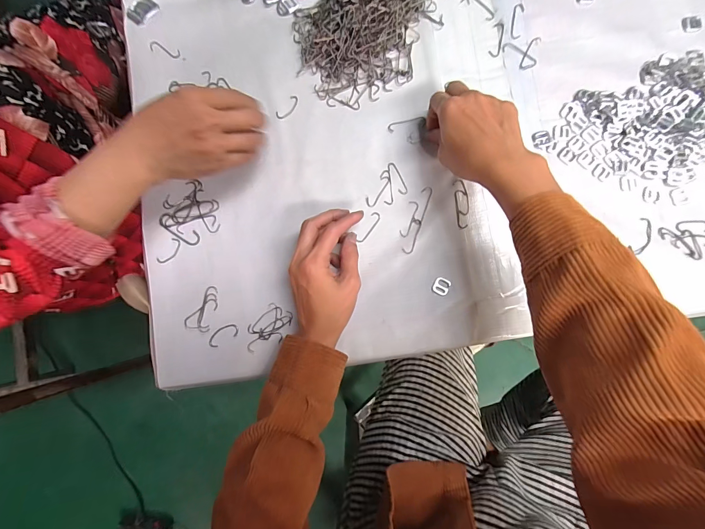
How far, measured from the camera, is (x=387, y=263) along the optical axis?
0.360 meters

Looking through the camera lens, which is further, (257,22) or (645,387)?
(257,22)

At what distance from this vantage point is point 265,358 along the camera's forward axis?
358 mm

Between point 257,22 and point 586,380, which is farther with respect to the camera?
point 257,22

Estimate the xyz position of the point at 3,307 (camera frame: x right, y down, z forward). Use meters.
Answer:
(-0.284, 0.035, 0.263)

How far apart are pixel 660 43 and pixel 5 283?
2.261ft

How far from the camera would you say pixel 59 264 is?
27.0 cm

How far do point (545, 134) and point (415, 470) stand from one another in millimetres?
420

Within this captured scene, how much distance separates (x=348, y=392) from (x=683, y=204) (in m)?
1.009

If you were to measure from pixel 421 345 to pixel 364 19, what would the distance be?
0.373 meters

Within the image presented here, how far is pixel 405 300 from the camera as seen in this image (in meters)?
0.356

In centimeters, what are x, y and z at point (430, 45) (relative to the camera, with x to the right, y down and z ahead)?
(9.2, -25.9, 38.3)

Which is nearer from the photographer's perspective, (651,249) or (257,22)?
(651,249)

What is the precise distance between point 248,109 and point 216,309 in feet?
0.705

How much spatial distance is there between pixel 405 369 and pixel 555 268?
0.292 meters

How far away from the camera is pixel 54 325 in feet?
3.944

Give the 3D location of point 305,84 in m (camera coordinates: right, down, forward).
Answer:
(-0.056, -0.215, 0.387)

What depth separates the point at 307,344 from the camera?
30.6cm

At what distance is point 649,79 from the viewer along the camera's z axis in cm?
36.6

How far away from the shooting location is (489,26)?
0.382m

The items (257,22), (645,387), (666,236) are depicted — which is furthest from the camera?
(257,22)

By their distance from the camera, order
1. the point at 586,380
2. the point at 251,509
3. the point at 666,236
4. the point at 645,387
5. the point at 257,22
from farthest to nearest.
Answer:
the point at 257,22 > the point at 666,236 > the point at 251,509 > the point at 586,380 > the point at 645,387

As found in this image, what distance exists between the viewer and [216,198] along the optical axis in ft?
1.251
